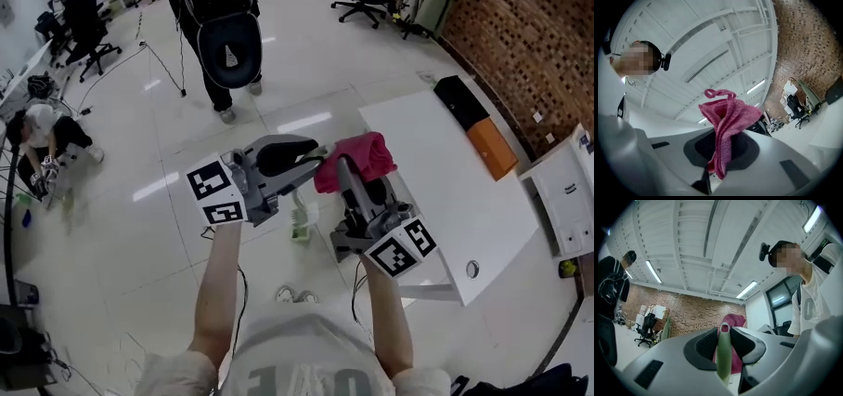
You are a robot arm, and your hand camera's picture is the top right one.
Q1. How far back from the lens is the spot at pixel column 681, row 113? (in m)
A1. 2.515 metres

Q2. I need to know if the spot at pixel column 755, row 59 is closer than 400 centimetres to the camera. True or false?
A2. true

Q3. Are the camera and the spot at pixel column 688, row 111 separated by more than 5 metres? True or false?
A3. false

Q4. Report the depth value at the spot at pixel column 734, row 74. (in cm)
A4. 201.5 centimetres

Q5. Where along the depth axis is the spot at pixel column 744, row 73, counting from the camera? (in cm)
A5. 230.0 centimetres

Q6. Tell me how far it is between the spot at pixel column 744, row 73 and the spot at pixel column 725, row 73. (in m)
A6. 0.902 metres

